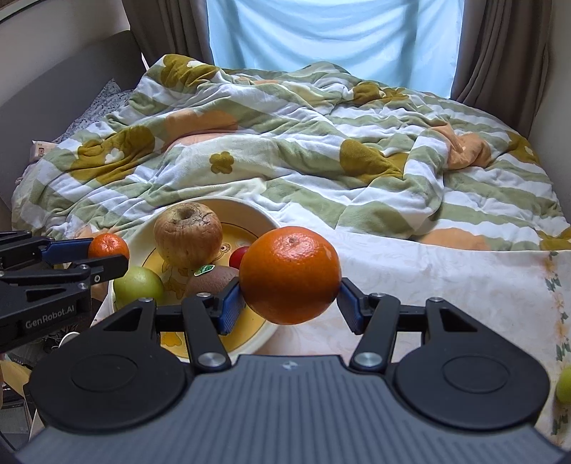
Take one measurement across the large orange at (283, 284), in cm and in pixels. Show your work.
Physical size ≈ 5.0 cm
Edge pixels: (260, 315), (320, 235)
Apparent size = √((320 − 260)² + (315 − 235)²) = 100 px
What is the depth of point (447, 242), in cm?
44.5
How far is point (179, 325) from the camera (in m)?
0.088
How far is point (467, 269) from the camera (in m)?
0.253
